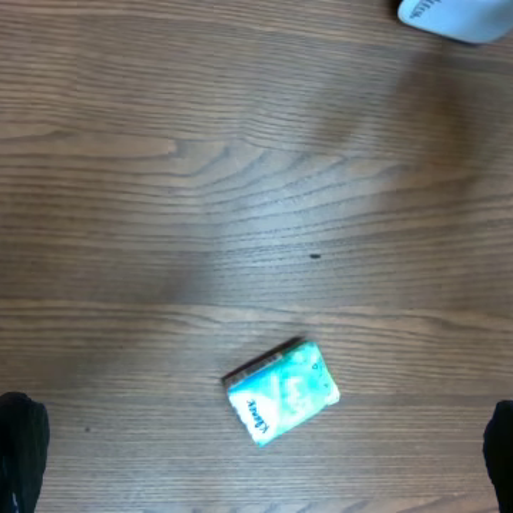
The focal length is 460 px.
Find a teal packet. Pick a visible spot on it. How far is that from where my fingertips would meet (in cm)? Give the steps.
Where the fingertips would meet: at (257, 421), depth ≈ 9.5 cm
Teal packet: at (282, 389), depth ≈ 34.1 cm
Ahead = object depth − fingertip depth = 34.1 − 9.5 = 24.6 cm
Right of the fingertips ≈ 1.6 cm
Down from the fingertips ≈ 6.3 cm
Distance = √(ahead² + right² + down²) = √(24.6² + 1.6² + 6.3²) = 25.4 cm
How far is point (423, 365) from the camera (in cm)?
39.2
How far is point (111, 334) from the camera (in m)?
0.35
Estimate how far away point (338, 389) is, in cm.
38.0
